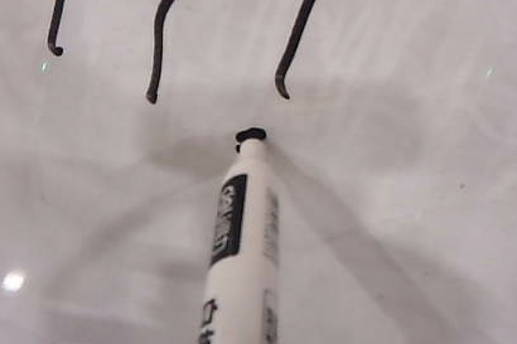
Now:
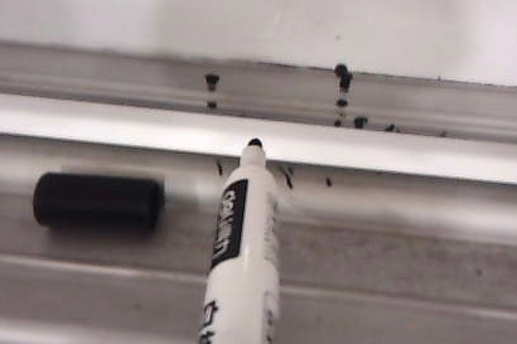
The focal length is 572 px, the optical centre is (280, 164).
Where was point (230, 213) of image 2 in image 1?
moved
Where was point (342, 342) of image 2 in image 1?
out of view
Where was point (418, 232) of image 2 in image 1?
out of view
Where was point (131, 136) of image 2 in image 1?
out of view
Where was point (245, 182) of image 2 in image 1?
moved
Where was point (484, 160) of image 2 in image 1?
out of view
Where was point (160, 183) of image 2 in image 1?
out of view
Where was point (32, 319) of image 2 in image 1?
out of view
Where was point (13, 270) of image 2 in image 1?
out of view
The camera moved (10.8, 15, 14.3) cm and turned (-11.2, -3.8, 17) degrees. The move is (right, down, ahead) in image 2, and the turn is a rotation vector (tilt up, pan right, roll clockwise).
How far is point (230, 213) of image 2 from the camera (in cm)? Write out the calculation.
Match in image 1: it moved, so can't triangulate
Depth ≈ 13.2 cm
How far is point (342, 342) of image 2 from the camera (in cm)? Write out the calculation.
Match in image 1: out of view, so can't triangulate
Depth ≈ 13.5 cm
